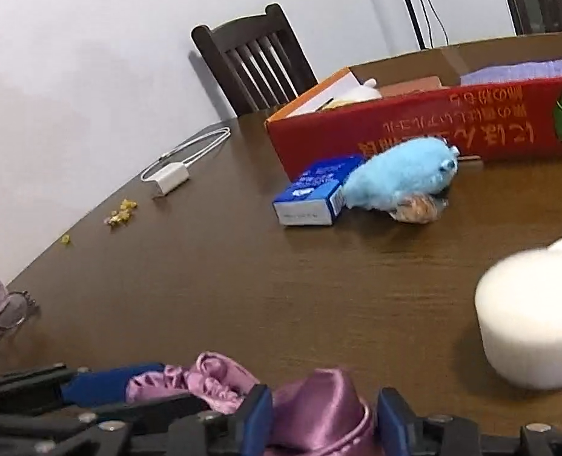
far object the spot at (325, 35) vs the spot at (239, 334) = the spot at (325, 35)
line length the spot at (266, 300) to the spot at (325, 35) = 149 cm
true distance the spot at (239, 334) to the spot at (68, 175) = 65 cm
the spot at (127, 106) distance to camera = 89 cm
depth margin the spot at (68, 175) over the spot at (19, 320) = 30 cm
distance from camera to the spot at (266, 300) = 29 cm
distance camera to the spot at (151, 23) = 94 cm
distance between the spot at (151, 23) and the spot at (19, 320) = 74 cm
